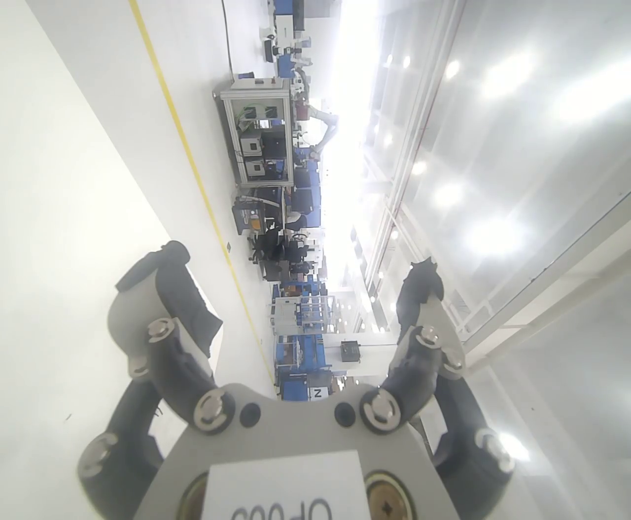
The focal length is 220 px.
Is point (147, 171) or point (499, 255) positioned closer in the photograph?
point (147, 171)

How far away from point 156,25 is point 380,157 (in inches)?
244.12

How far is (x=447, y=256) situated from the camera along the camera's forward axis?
18.066 ft

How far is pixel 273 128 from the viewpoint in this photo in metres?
3.312

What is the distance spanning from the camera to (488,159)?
410.0 centimetres

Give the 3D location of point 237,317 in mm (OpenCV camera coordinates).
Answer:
(-999, 906, 3342)

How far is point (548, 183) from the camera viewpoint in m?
3.297

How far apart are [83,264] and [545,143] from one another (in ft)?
16.919

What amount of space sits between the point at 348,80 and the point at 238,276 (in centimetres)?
554.6

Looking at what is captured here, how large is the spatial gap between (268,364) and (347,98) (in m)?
7.092

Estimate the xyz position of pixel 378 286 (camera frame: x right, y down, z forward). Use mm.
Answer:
(2761, 1051, 8093)

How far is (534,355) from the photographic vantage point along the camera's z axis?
4.301 m

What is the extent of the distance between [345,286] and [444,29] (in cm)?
659.0

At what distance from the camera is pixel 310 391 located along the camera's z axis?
20.628ft

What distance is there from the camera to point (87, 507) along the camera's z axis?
13.37 inches

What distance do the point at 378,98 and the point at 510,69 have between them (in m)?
2.972

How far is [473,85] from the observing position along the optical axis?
4.134 metres

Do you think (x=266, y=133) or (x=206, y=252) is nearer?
(x=206, y=252)

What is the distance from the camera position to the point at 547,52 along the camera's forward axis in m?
3.064

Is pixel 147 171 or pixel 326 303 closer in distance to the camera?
pixel 147 171

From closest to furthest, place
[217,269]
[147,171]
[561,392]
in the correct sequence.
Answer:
[147,171]
[217,269]
[561,392]

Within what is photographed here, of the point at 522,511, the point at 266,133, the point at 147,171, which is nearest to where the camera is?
the point at 147,171

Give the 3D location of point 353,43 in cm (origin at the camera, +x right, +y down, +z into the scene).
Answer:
(114.5, -496.2, 506.8)
